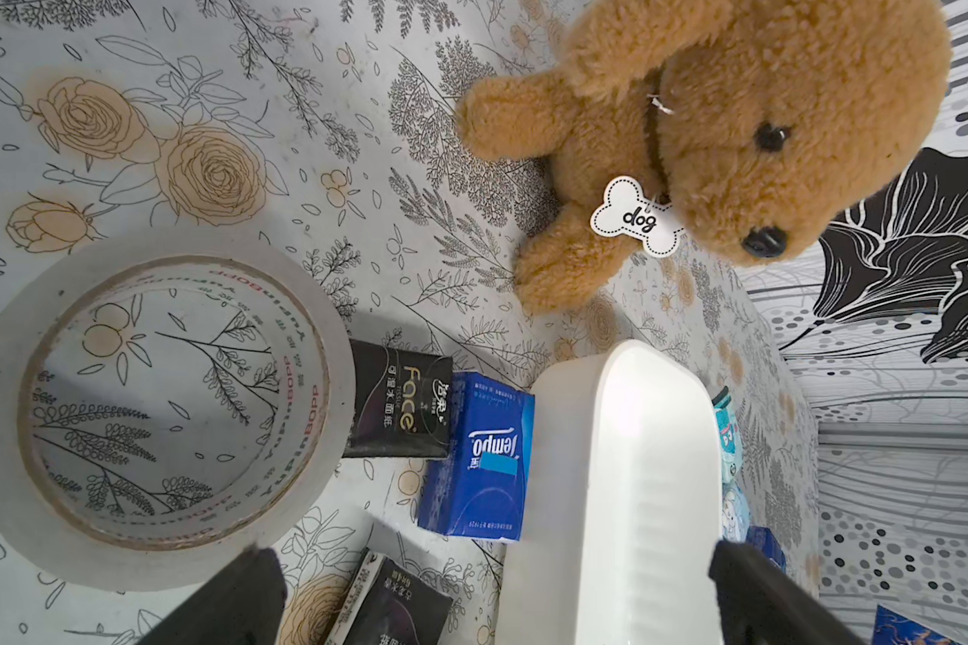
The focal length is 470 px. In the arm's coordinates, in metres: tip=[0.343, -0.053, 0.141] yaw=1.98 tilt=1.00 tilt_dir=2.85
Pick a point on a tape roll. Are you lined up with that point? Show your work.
Tape roll: pixel (154, 414)
Going straight down, the gripper lands at: (301, 507)
Offset right in the image ≈ -0.037 m
Offset up in the image ≈ 0.028 m
Image right, in the arm's axes = (cos(yaw), sin(yaw)) = (cos(1.98), sin(1.98)) = (-0.398, 0.917)
Image up, in the arm's axes = (-sin(yaw), cos(yaw)) = (-0.917, -0.398)
Move = offset right · image right + offset up · image up = -0.037 · (-0.398, 0.917) + 0.028 · (-0.917, -0.398) = (-0.011, -0.045) m
New position = tip + move = (0.343, -0.053) + (-0.011, -0.045) = (0.332, -0.098) m
Length of the move = √((-0.011)² + (-0.045)²) = 0.046 m
Lined up (within 0.02 m)? 0.046 ≥ 0.02, so no
